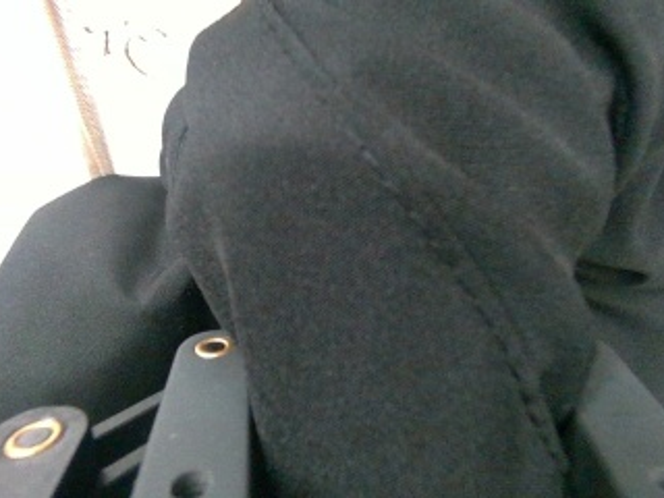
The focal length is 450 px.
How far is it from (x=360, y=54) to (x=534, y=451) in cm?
5.9

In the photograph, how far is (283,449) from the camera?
63 mm

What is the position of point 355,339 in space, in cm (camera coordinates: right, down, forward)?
(0.3, 1.2, 6.1)

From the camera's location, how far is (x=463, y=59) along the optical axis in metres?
0.063

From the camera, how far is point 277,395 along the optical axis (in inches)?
2.53

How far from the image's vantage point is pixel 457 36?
6.4 centimetres

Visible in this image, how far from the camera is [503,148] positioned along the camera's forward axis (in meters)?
0.063

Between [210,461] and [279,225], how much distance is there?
0.033 m

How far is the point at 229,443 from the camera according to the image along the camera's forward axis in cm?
6.2

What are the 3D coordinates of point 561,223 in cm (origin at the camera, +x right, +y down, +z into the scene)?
(3.5, -0.4, 6.9)

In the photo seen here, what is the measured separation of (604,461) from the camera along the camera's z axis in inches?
2.45

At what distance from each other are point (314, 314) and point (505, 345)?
0.026m

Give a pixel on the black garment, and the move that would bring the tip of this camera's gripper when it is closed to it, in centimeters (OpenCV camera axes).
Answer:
(420, 239), offset (0.4, -0.9, -5.6)

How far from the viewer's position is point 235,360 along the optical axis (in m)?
0.080
